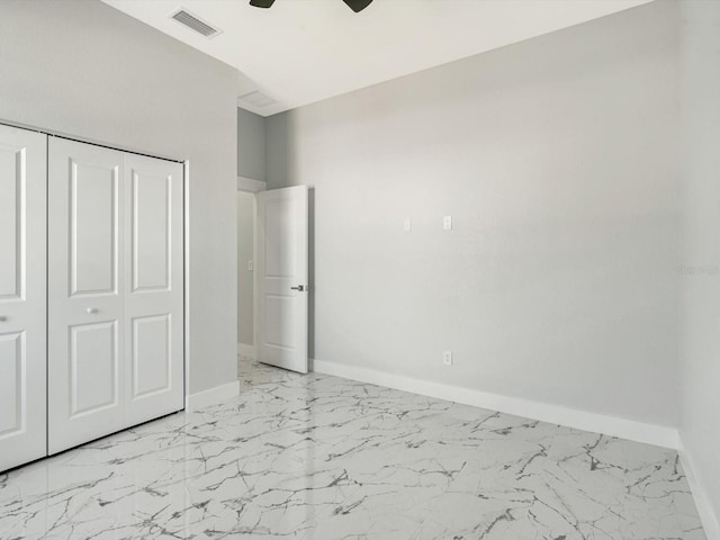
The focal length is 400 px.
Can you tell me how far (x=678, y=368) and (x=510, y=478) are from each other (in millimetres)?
1351

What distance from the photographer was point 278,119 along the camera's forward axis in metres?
4.60

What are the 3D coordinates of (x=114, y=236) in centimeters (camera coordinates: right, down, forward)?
(-168, -23, 275)

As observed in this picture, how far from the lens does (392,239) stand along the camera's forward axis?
12.5 feet

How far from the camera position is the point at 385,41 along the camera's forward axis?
311cm

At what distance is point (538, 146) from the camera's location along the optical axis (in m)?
3.04

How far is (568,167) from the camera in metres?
2.92

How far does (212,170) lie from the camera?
335 centimetres

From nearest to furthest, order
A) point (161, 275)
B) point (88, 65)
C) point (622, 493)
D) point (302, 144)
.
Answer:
point (622, 493) → point (88, 65) → point (161, 275) → point (302, 144)

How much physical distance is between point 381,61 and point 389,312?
223 cm

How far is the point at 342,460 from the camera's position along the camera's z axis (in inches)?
94.9

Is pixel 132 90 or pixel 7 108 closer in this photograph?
pixel 7 108

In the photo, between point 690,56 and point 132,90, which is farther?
point 132,90

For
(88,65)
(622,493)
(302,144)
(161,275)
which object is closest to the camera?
(622,493)

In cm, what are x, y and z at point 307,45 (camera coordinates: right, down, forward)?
(-41, -177, 316)

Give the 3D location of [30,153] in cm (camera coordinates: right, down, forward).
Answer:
(-191, -68, 233)

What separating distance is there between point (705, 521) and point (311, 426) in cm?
222

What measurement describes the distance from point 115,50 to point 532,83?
299 centimetres

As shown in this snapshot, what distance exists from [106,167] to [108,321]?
1043mm

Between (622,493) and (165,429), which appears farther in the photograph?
(165,429)

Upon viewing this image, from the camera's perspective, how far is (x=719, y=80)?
161cm

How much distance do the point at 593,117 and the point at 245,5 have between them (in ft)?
8.22

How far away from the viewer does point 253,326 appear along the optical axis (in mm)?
5078
